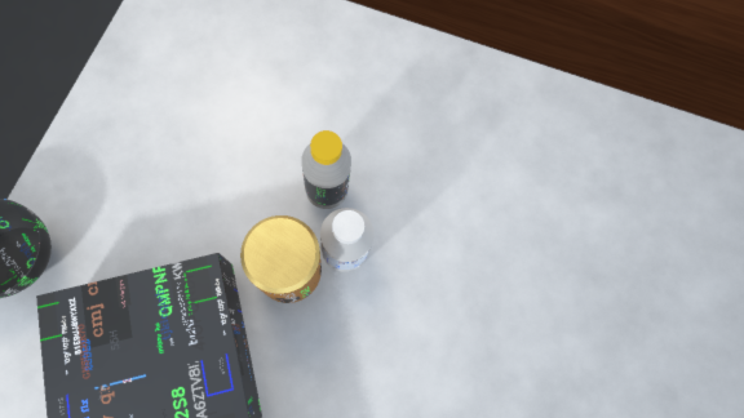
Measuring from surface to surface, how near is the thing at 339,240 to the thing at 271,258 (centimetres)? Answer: 0.5 centimetres.
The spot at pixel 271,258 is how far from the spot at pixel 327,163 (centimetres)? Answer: 10.3 centimetres.
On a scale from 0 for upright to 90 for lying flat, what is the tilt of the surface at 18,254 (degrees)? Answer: 90 deg.
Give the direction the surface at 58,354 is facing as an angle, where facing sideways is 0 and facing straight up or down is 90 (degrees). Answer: 90 deg.
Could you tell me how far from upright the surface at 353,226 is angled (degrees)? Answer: 90 deg.
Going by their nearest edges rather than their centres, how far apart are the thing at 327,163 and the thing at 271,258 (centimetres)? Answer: 4.5 centimetres.
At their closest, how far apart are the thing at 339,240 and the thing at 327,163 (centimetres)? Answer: 2.3 centimetres.
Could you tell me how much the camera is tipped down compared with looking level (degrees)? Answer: 73 deg.
